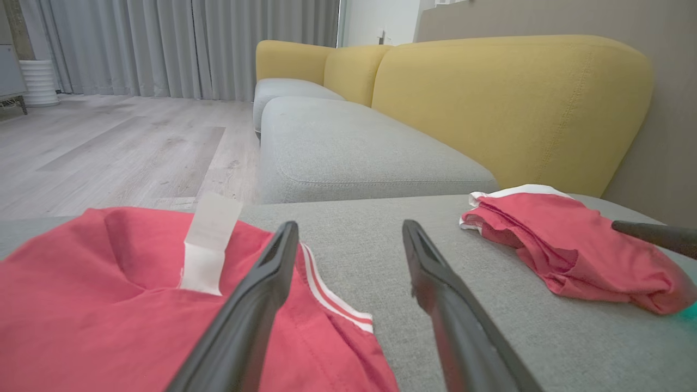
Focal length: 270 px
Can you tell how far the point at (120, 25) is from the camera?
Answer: 2486 mm
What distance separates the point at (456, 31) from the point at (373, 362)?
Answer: 1592 mm
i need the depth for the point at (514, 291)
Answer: 215 mm
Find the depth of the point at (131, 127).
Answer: 1770 mm
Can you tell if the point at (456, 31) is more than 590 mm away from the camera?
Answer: yes
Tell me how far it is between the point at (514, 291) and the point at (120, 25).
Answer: 3801 mm
